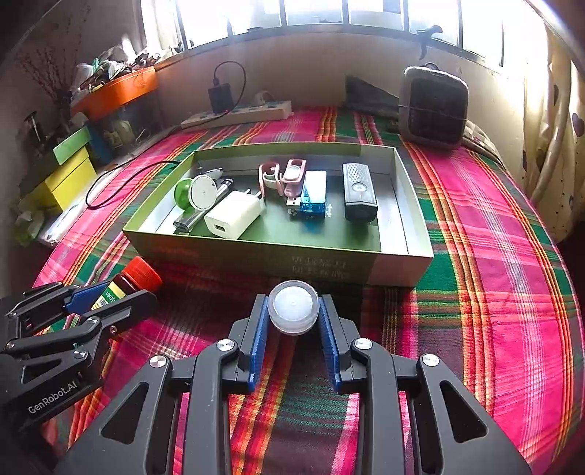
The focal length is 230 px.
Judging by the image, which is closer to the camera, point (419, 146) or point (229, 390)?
point (229, 390)

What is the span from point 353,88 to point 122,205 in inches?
19.93

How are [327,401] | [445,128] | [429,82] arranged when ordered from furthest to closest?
[445,128] → [429,82] → [327,401]

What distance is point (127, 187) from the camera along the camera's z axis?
299mm

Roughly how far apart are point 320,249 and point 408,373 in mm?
81

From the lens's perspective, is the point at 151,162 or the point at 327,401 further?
the point at 151,162

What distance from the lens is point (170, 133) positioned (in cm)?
48.1

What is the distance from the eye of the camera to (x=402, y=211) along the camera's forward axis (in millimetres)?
182

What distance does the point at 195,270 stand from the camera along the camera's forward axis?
169mm

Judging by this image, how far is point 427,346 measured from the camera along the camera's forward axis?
0.113 metres

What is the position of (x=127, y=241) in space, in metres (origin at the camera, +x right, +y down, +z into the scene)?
(-0.186, -0.004, 0.206)

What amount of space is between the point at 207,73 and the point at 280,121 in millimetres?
281

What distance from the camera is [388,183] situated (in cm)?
21.9

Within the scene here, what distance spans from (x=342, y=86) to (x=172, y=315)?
0.537 m

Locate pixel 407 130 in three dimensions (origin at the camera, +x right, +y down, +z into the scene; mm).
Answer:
(185, -183, 292)

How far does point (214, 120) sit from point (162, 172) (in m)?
0.194

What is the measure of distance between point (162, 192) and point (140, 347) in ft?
0.512

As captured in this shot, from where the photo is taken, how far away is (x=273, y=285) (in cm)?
15.5

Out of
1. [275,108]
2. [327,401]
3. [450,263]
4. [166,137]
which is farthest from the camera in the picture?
[166,137]

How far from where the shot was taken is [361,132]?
0.335 m

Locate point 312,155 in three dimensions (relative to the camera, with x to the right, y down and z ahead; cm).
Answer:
(2.4, -9.8, 23.2)

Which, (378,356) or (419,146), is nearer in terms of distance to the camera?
(378,356)

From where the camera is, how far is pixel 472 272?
5.55 inches
